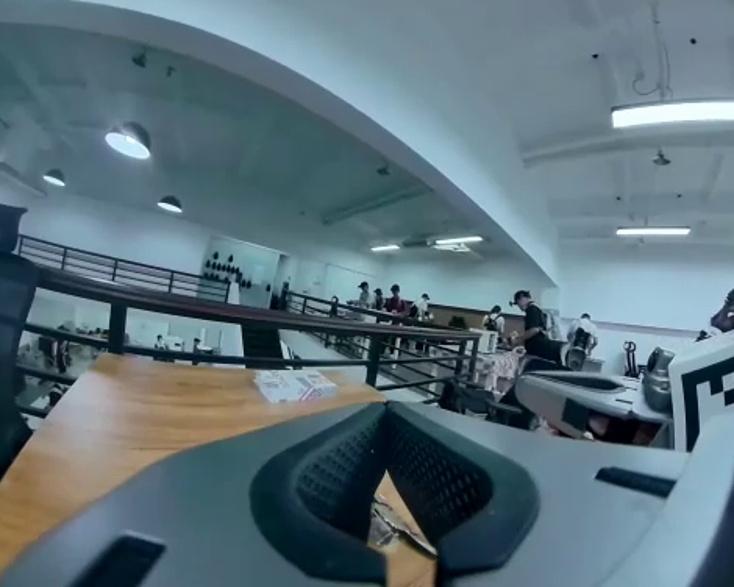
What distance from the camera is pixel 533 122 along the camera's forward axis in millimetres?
2346

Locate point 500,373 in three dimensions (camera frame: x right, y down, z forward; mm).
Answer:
(1517, 937, 2400)

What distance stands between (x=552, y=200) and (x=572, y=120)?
1.961 m

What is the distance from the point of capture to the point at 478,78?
201.2 centimetres

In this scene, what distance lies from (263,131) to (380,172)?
240.7 centimetres

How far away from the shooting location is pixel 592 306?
4023mm

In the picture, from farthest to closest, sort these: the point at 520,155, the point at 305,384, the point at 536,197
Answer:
the point at 536,197 → the point at 520,155 → the point at 305,384

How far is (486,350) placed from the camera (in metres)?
2.690

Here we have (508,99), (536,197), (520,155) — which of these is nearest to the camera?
(508,99)

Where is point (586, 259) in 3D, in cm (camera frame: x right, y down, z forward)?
(511.7, -77.5, 422.1)

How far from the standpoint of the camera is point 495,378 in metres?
2.335

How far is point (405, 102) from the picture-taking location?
147.4 centimetres

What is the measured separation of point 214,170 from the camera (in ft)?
17.075

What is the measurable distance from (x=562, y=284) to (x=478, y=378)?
4.186 meters

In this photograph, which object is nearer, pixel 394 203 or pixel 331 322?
pixel 331 322

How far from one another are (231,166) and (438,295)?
20.394ft

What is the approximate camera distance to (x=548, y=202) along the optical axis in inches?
148.63

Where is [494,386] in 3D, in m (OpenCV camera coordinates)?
(1.392, 1.042, 2.311)

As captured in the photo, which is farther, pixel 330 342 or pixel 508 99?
pixel 330 342

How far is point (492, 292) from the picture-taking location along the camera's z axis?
546.9cm

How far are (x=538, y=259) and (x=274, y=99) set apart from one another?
16.149ft

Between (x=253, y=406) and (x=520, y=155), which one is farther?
(x=520, y=155)

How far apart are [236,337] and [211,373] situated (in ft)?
13.920
